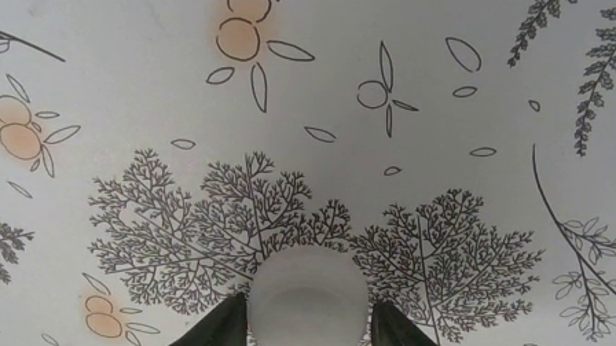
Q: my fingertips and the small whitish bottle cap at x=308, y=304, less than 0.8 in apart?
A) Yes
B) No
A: A) Yes
